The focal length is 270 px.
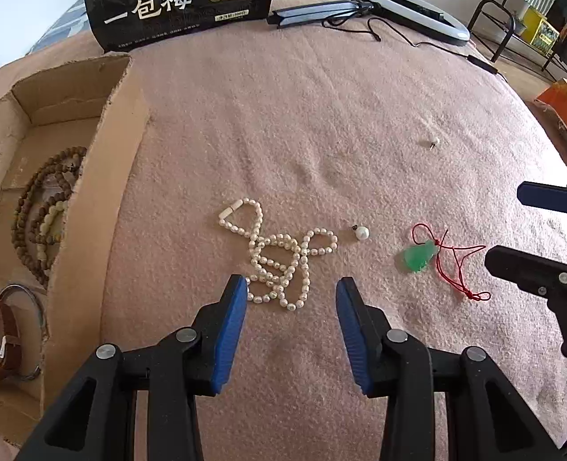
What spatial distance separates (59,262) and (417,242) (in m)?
0.213

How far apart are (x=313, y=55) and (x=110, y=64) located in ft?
0.698

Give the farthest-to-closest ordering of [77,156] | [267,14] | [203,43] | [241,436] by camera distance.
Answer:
1. [267,14]
2. [203,43]
3. [77,156]
4. [241,436]

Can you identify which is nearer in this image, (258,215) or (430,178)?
(258,215)

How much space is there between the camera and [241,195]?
0.181m

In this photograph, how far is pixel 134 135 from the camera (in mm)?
174

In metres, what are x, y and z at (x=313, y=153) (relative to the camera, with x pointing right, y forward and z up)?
(0.023, 0.203, 0.058)

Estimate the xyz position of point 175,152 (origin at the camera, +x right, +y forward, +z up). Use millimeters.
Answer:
(-82, 190, 58)

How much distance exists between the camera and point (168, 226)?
16.7 centimetres

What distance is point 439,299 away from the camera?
163mm

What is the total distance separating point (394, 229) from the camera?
18.1 centimetres

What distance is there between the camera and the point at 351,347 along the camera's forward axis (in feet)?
0.290

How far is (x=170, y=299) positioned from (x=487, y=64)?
23.40 inches

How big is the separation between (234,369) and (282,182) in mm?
124

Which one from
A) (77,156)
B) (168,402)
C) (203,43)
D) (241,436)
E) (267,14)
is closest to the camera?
(168,402)

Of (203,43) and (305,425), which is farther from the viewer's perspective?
(203,43)

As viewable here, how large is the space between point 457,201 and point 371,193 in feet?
0.270

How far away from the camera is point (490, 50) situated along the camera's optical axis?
1101 millimetres

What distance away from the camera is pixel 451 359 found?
0.224 ft

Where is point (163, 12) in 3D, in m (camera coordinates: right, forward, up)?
(-0.149, 0.229, 0.259)

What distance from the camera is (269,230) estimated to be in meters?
0.172

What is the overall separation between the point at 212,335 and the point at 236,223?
0.100 m

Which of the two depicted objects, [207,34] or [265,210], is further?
[207,34]
